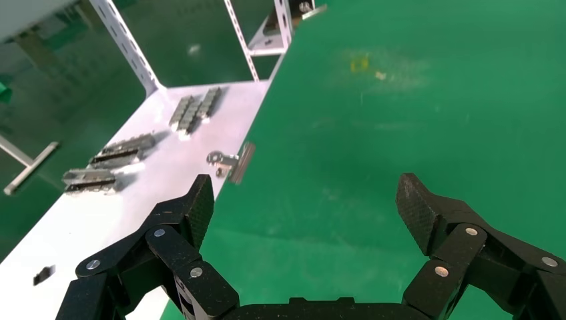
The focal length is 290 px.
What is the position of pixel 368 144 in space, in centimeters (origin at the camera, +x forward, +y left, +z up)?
(38.6, -11.3, 2.6)

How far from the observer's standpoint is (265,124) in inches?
18.21

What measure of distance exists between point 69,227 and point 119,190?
116mm

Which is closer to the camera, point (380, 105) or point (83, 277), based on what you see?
point (83, 277)

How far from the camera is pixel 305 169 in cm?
38.0

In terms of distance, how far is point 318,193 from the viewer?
1.146 feet

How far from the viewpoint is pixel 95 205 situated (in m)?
0.611

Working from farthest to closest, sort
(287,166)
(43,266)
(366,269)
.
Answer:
(43,266)
(287,166)
(366,269)

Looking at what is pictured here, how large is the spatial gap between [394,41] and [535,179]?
362 millimetres

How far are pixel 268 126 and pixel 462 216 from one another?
364mm

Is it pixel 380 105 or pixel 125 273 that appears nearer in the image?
pixel 125 273

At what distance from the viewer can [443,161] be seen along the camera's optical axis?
0.342 metres

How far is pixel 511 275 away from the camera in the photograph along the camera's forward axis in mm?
95

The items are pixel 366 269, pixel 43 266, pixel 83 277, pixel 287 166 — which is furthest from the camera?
pixel 43 266

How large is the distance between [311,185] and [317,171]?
0.95 inches

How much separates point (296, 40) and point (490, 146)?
1.501 feet

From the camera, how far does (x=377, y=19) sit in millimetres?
642

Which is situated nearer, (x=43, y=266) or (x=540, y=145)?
(x=540, y=145)

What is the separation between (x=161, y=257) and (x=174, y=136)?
2.149 ft

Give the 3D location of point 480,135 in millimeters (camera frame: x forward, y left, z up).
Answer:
(357, -243, 36)

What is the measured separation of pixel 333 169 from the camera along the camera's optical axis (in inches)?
14.55

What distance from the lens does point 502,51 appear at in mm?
463

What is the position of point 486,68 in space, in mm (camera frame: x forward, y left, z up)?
(442, -312, 147)
